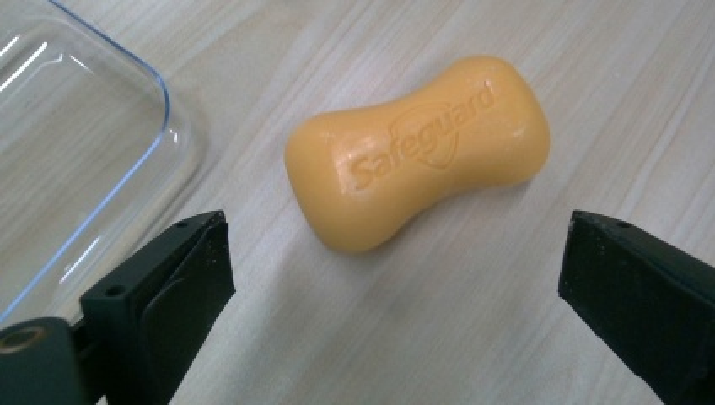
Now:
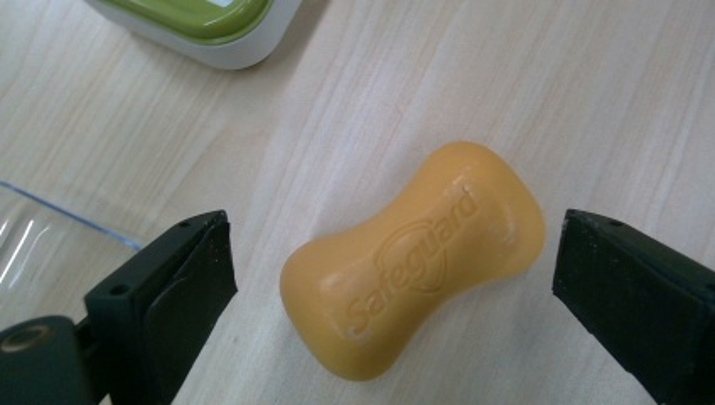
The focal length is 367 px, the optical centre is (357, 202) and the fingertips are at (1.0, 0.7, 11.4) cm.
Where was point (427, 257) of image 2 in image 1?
[440, 134]
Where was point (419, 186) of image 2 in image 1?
[441, 78]
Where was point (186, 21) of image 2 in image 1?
out of view
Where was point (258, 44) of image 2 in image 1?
out of view
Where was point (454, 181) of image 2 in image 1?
[477, 75]
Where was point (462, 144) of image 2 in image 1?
[489, 57]
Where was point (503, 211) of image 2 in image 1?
[517, 111]
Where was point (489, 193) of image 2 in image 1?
[508, 92]
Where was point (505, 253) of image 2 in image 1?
[512, 149]
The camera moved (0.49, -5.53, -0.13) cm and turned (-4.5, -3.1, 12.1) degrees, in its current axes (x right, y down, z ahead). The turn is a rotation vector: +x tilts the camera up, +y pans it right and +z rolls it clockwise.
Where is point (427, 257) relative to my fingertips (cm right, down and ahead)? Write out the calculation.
Same point in image 1: (440, 134)
Lens distortion: small
Without the rotation = (440, 134) rotated by (4.5, 3.1, -12.1) degrees = (443, 84)
Parallax in y = 84 - 257 = -173 px
Pixels from centre = 84 - 202 = -118 px
Depth = (focal length × move down - pixels from centre × move ahead) / parallax = (367 × (-5.53) - (-118) × (-0.13)) / (-173) = (-2029.51 - 15.34) / (-173) = -2044.85 / (-173) = 11.8 cm
Right of the camera = (x - centre x) × depth / focal length = (427 - 357) × 11.8 / 367 = 2.3 cm
Down from the camera = (y - centre y) × depth / focal length = (257 - 202) × 11.8 / 367 = 1.8 cm
Offset = (right, down, depth) - fingertips = (2.3, 1.8, 11.8) - (1.0, 0.7, 11.4) = (1.3, 1.1, 0.4) cm
Between the fingers? maybe
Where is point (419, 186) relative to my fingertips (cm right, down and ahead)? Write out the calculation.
Same point in image 1: (441, 78)
Lens distortion: small
Without the rotation = (441, 78) rotated by (4.5, 3.1, -12.1) degrees = (433, 25)
Parallax in y = 25 - 186 = -161 px
Pixels from centre = 25 - 202 = -177 px
Depth = (focal length × move down - pixels from centre × move ahead) / parallax = (367 × (-5.53) - (-177) × (-0.13)) / (-161) = (-2029.51 - 23.01) / (-161) = -2052.52 / (-161) = 12.7 cm
Right of the camera = (x - centre x) × depth / focal length = (419 - 357) × 12.7 / 367 = 2.1 cm
Down from the camera = (y - centre y) × depth / focal length = (186 - 202) × 12.7 / 367 = -0.6 cm
Offset = (right, down, depth) - fingertips = (2.1, -0.6, 12.7) - (1.0, 0.7, 11.4) = (1.1, -1.3, 1.3) cm
Between the fingers? no
